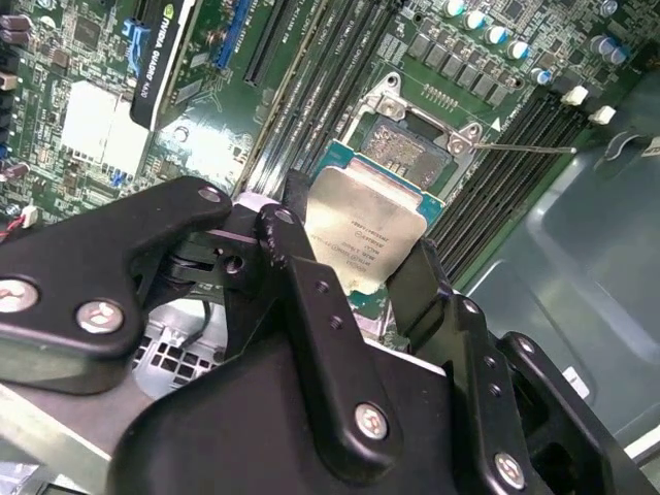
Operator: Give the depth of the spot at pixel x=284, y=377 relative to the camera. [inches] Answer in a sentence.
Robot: Relative to the camera, the spot at pixel x=284, y=377 sits at a depth of 2.7 in.
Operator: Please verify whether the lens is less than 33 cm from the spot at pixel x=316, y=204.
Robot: Yep
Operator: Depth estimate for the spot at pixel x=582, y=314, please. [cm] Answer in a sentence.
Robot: The spot at pixel x=582, y=314 has a depth from the camera of 19.7 cm.
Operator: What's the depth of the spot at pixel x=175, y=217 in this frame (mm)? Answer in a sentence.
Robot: The spot at pixel x=175, y=217 sits 89 mm from the camera.
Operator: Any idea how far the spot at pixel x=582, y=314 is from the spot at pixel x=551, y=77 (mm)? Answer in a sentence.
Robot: The Euclidean distance from the spot at pixel x=582, y=314 to the spot at pixel x=551, y=77 measures 128 mm.
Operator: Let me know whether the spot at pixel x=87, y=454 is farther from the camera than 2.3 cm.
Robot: Yep
